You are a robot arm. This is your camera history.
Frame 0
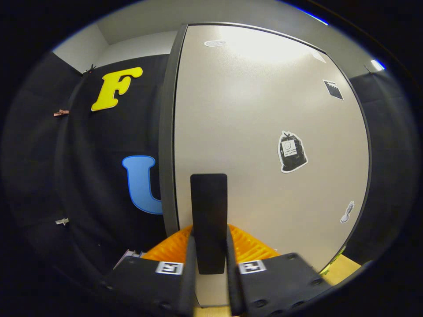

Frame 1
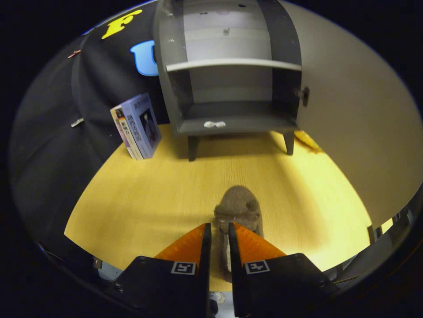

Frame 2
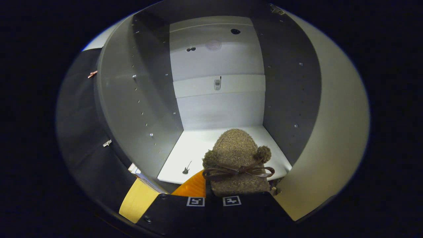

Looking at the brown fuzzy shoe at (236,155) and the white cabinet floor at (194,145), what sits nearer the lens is the brown fuzzy shoe.
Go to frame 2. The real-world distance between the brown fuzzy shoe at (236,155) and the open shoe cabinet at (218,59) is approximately 36.0 centimeters.
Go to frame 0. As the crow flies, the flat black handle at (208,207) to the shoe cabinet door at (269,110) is 13.6 centimeters.
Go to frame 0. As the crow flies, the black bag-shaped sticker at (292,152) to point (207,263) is 16.7 centimeters.
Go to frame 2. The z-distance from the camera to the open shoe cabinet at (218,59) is 31.8 centimeters.
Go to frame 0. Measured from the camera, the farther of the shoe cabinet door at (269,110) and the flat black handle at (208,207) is the shoe cabinet door.
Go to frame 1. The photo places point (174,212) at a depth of 31.3 centimeters.
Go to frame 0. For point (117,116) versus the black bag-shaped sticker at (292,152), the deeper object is point (117,116).
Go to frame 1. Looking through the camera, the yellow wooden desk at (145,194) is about 36.2 centimeters away.
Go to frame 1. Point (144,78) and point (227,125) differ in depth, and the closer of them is point (227,125).
